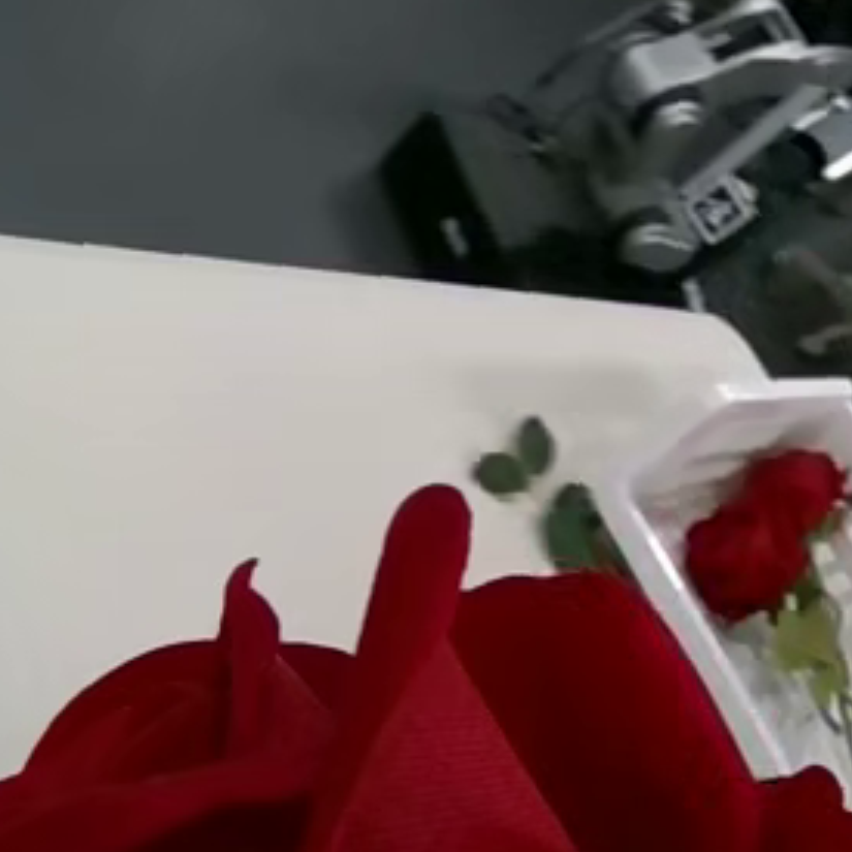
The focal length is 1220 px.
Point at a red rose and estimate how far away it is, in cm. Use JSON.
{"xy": [738, 562], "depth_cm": 78.3}
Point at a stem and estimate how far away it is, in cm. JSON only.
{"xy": [850, 707], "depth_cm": 88.7}
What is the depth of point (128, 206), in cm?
194.0
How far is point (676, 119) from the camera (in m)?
2.08
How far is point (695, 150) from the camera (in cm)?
230.9
